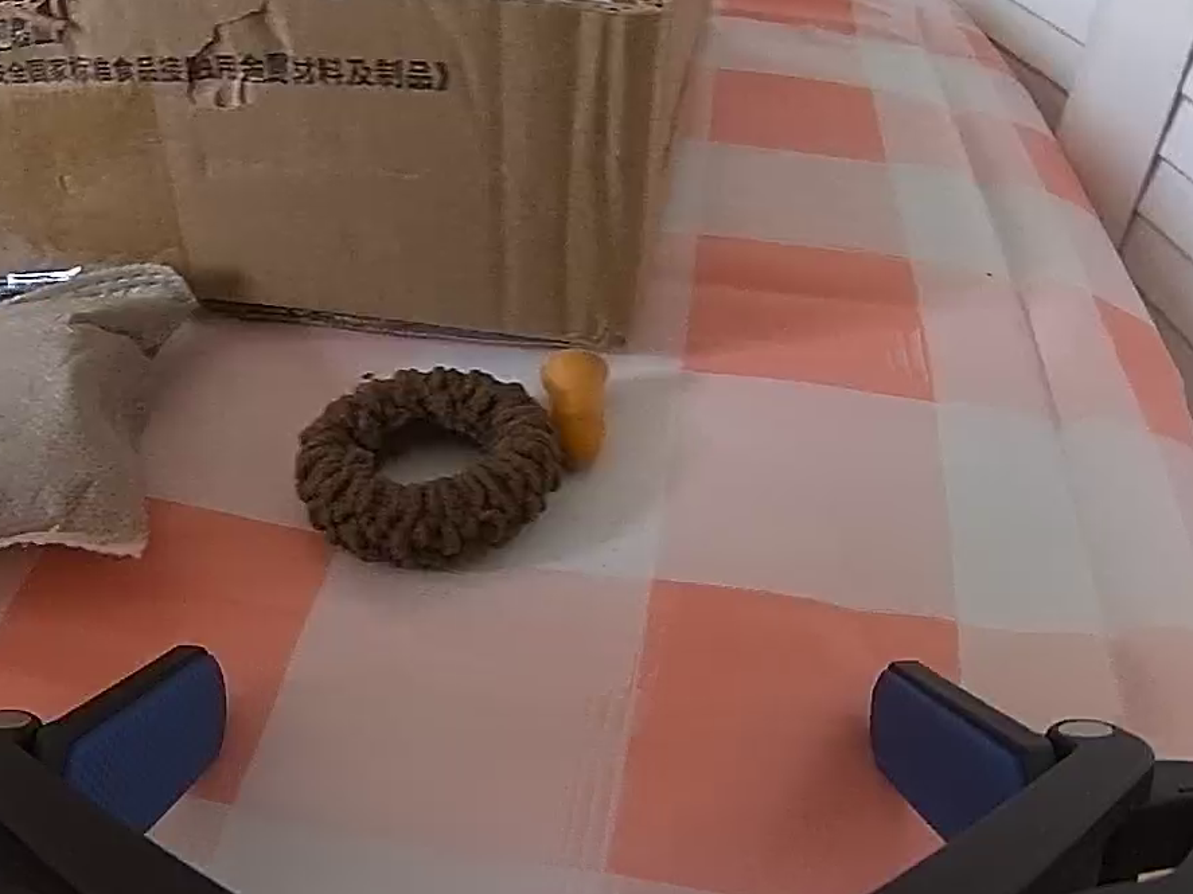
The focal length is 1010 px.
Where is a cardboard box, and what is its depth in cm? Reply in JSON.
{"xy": [439, 156], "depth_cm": 18.3}
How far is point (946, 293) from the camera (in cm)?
23.7
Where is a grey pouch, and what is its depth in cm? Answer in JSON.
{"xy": [20, 417], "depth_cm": 15.9}
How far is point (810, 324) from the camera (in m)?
0.226
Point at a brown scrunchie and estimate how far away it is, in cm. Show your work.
Pixel: (439, 520)
Endpoints: (310, 516), (546, 415)
Apparent span = sqrt((546 - 310)^2 + (516 - 415)^2) = 257 px
Actual span ≈ 4.6 cm
Distance = focal length * actual span / apparent span = 1010 * 4.6 / 257 = 18.1 cm
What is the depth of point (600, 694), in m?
0.155
